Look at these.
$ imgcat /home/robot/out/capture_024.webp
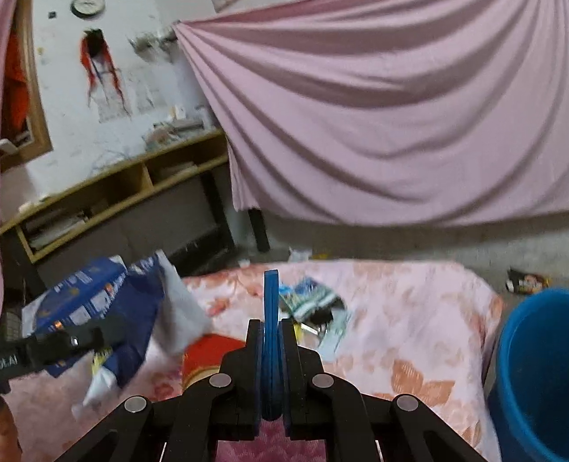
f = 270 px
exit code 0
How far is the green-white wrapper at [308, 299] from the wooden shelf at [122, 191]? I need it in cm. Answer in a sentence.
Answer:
The distance is about 104.4 cm.
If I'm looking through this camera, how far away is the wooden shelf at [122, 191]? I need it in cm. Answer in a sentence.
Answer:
The wooden shelf at [122, 191] sits about 100.1 cm away.
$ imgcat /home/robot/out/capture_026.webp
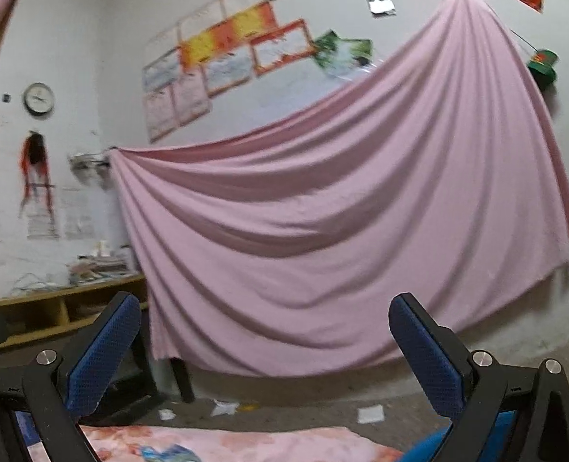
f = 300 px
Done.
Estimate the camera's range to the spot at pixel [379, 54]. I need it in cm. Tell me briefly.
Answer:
96.1 cm or so.
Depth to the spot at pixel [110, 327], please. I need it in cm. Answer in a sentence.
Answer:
I'd say 8.5 cm.
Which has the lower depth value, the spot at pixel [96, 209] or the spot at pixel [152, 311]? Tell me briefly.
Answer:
The spot at pixel [152, 311], it seems.
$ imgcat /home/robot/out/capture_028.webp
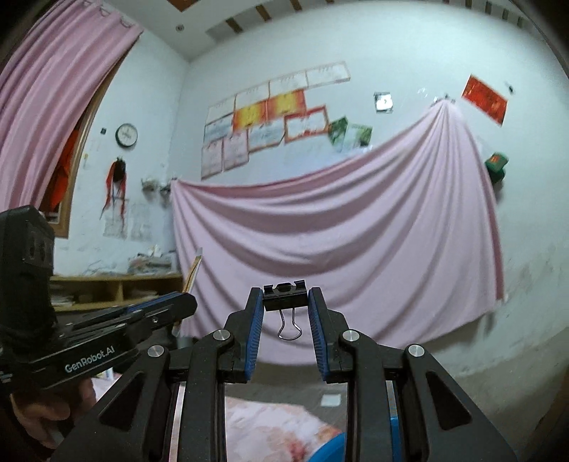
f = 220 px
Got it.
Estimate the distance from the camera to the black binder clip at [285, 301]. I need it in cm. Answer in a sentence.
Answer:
That's 11.8 cm.
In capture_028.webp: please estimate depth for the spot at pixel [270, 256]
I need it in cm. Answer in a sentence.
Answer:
I'd say 109.3 cm.
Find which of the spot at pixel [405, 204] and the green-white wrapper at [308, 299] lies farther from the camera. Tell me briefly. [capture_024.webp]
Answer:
The spot at pixel [405, 204].
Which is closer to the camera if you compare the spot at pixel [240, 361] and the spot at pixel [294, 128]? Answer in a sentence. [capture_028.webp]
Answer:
The spot at pixel [240, 361] is nearer.
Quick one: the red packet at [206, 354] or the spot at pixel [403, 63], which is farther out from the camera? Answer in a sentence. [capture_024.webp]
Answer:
The spot at pixel [403, 63] is further.
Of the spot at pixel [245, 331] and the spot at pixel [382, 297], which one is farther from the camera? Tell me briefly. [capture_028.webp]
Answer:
the spot at pixel [382, 297]
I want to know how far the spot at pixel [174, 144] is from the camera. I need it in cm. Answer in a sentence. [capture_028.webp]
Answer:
The depth is 162.5 cm.
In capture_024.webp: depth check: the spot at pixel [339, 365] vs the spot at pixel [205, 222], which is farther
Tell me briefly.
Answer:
The spot at pixel [205, 222], by depth.
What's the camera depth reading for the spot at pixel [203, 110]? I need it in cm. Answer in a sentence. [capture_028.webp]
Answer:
That's 153.0 cm.
